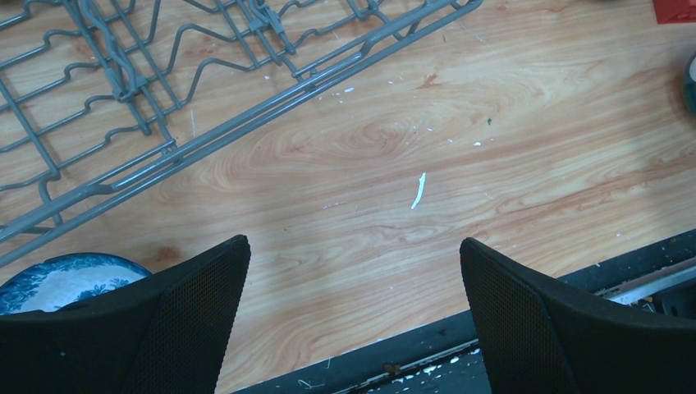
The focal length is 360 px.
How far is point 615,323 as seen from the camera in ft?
0.204

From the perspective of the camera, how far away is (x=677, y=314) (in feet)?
1.089

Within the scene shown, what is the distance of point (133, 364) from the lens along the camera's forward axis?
0.242 feet

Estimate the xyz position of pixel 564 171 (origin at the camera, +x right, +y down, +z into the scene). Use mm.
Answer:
(199, -28, 333)

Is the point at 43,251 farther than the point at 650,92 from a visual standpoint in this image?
No

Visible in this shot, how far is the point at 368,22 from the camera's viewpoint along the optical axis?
0.317 metres

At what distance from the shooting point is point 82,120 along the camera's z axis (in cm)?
27.0

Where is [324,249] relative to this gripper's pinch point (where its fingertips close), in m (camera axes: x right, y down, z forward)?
(-0.024, 0.021, 0.141)

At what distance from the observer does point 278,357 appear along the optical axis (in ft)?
0.904

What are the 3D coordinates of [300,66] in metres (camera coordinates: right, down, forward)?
(-0.046, -0.115, 0.303)

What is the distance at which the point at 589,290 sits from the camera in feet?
1.093

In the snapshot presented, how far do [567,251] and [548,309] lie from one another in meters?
0.287

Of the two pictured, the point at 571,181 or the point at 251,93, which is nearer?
the point at 251,93

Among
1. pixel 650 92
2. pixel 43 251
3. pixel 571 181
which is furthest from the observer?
pixel 650 92

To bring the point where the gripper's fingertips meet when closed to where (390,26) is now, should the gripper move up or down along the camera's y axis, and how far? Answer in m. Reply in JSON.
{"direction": "up", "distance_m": 0.126}

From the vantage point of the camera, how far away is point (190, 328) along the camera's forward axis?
98 millimetres

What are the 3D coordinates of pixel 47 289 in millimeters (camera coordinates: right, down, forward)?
(-189, 55, 215)

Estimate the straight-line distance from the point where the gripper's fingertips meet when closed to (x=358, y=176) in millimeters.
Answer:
157

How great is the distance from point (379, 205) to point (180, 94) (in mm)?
186

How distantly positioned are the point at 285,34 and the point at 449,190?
19.3cm

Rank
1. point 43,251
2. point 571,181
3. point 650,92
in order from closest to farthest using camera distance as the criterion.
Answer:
point 43,251 < point 571,181 < point 650,92

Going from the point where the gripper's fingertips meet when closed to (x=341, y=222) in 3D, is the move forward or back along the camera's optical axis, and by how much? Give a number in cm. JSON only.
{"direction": "forward", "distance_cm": 14.5}

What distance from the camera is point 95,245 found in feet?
0.863

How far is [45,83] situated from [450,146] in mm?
330

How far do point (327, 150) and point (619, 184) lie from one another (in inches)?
11.24

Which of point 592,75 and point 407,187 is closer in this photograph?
point 407,187

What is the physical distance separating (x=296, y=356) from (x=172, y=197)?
158 mm
